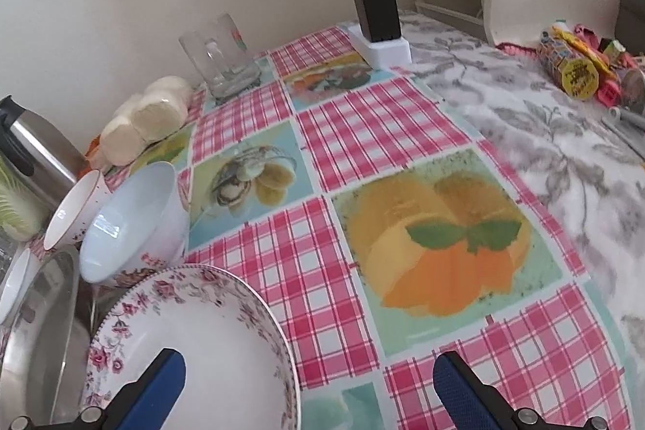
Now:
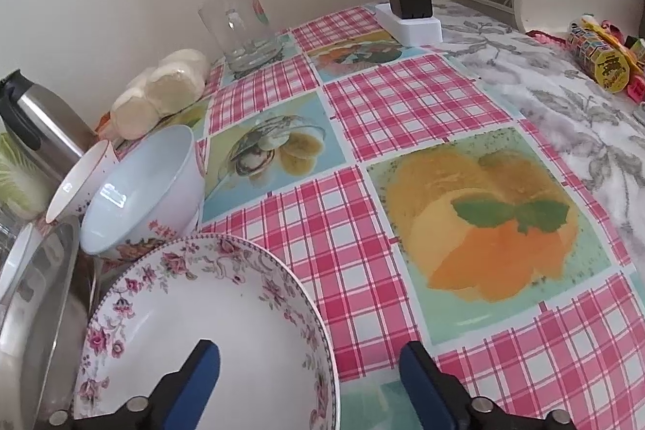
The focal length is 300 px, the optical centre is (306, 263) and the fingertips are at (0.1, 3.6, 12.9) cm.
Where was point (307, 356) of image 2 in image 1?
[277, 367]
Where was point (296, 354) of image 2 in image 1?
[269, 366]
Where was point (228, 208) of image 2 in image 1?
[210, 238]
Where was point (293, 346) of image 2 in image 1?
[266, 359]
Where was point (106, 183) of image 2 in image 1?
[100, 214]
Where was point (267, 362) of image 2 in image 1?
[244, 372]
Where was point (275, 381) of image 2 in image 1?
[252, 389]
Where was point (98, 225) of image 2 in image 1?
[95, 255]
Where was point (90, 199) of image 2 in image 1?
[85, 228]
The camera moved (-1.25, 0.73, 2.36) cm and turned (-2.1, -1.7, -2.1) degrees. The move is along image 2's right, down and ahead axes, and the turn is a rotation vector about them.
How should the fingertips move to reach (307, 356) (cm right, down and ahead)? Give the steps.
In image 1: (277, 367)
Lens distortion: too large to triangulate
Depth ≈ 12.2 cm
Right of the camera = (x − centre x) × depth ÷ focal length = (307 − 306) × 12.2 ÷ 300 = 0.0 cm
Down from the camera = (y − centre y) × depth ÷ focal length = (356 − 263) × 12.2 ÷ 300 = 3.8 cm
Offset = (right, down, depth) − fingertips = (0.0, 3.8, 12.2) − (0.1, 3.6, 12.9) = (-0.1, 0.2, -0.7) cm
Between the fingers? yes
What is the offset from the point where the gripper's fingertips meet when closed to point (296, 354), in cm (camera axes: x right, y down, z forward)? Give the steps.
In image 1: (269, 366)
Lens distortion: too large to triangulate
Depth ≈ 12.7 cm
Right of the camera = (x − centre x) × depth ÷ focal length = (296 − 306) × 12.7 ÷ 300 = -0.4 cm
Down from the camera = (y − centre y) × depth ÷ focal length = (354 − 263) × 12.7 ÷ 300 = 3.9 cm
Offset = (right, down, depth) − fingertips = (-0.4, 3.9, 12.7) − (0.1, 3.6, 12.9) = (-0.5, 0.3, -0.2) cm
Between the fingers? yes
